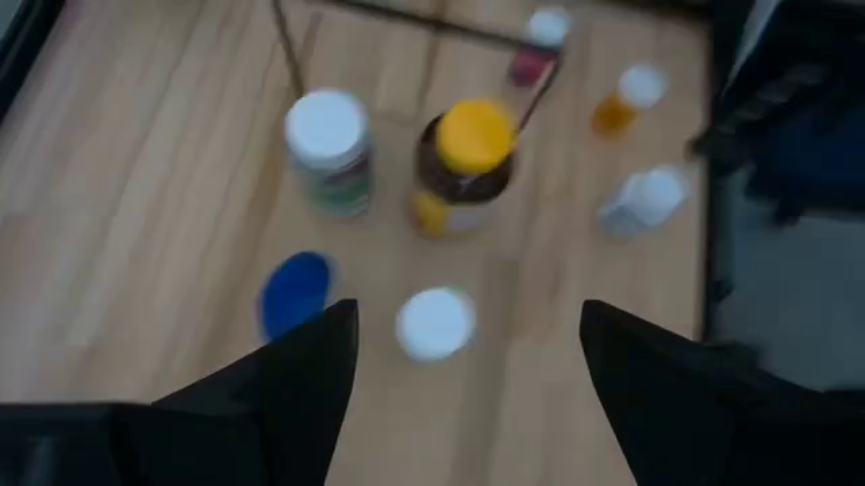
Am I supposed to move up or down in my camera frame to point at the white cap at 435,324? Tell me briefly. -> Down, as the camera sees it.
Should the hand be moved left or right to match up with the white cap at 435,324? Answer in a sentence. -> Pretty sure it's left.
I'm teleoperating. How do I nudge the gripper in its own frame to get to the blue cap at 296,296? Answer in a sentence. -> Move the gripper 0.098 metres to the left, 0.068 metres down and 0.152 metres forward.
